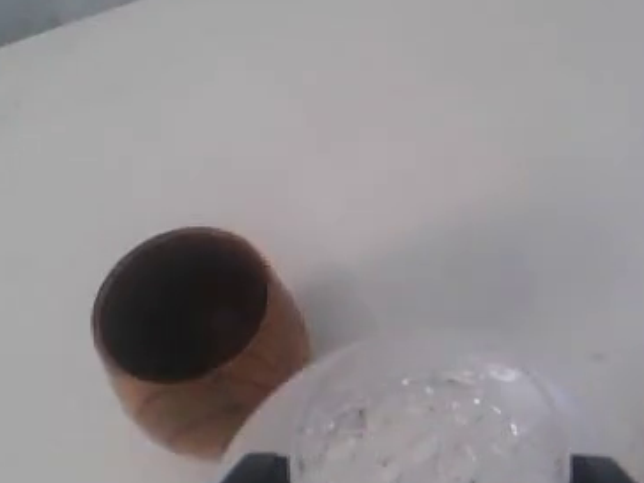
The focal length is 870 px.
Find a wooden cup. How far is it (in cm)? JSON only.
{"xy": [197, 324], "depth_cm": 34.8}
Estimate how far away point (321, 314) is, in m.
0.402
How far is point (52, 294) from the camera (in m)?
0.421
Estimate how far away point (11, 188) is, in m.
0.460
